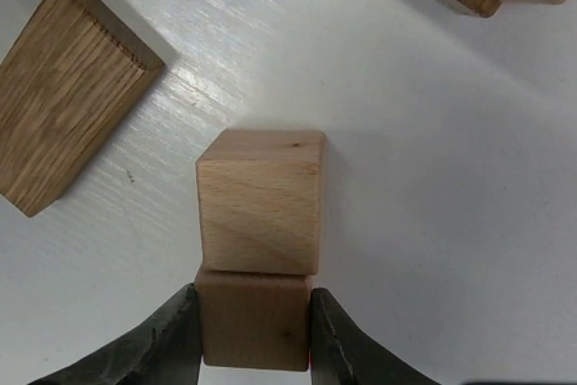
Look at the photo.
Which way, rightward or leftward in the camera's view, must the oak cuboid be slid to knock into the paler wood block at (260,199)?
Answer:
rightward
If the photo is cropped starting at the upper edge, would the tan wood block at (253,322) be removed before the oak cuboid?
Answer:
no
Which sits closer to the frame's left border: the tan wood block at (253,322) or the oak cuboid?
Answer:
the oak cuboid
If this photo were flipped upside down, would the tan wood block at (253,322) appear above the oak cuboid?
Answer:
yes
